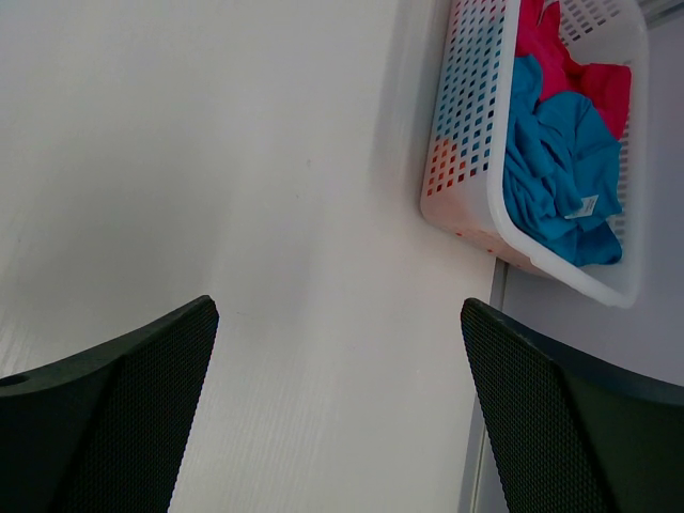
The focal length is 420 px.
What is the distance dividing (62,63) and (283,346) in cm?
21.0

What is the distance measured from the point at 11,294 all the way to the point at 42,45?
0.432 ft

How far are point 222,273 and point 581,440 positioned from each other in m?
0.23

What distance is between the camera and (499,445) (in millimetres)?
113

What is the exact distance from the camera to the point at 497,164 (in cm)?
27.3

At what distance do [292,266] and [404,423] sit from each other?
0.17m

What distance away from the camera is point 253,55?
0.29m

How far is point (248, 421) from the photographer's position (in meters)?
0.27

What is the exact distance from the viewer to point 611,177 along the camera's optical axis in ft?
1.32

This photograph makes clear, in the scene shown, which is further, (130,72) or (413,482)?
(413,482)

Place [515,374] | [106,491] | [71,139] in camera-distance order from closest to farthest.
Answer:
[106,491] < [515,374] < [71,139]

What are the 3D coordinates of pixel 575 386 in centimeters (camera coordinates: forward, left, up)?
(7.6, -4.3, -2.4)

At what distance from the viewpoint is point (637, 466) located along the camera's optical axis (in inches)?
2.40

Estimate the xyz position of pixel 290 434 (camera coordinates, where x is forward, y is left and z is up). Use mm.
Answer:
(286, 37, -123)

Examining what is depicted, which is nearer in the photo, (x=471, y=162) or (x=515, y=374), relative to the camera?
(x=515, y=374)

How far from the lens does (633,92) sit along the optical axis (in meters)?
0.46

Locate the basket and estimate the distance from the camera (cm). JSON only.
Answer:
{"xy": [470, 160], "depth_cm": 30.8}

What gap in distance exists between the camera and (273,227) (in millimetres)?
291
